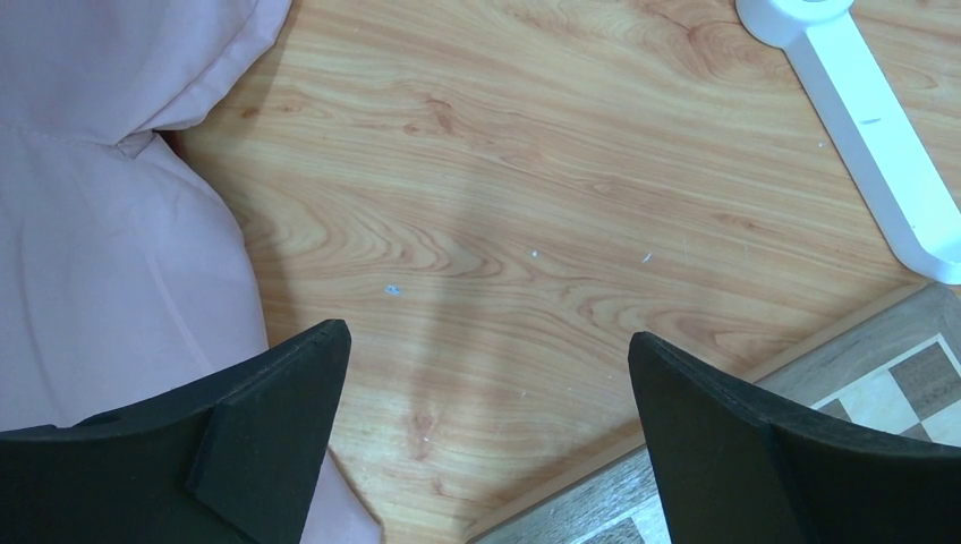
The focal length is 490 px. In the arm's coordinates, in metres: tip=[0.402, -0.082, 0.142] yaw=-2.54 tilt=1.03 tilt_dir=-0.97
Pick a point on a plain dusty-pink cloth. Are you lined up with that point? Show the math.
Plain dusty-pink cloth: pixel (132, 316)
Where the gripper would land if it went straight down: (485, 345)
Gap right in the picture ≈ -0.161 m
Gap up in the picture ≈ 0.007 m
Picture right, in the arm's axes = (cos(yaw), sin(yaw)) = (cos(-2.54), sin(-2.54)) = (-0.824, -0.566)
Picture up, in the arm's axes = (-sin(yaw), cos(yaw)) = (0.566, -0.824)
Move = gap right × picture right + gap up × picture up = -0.161 × (-0.824, -0.566) + 0.007 × (0.566, -0.824) = (0.137, 0.085) m
New position = tip + move = (0.402, -0.082) + (0.137, 0.085) = (0.539, 0.003) m
Length of the move = √(0.137² + 0.085²) = 0.161 m
Lined up (within 0.02 m)? 0.161 ≥ 0.02, so no
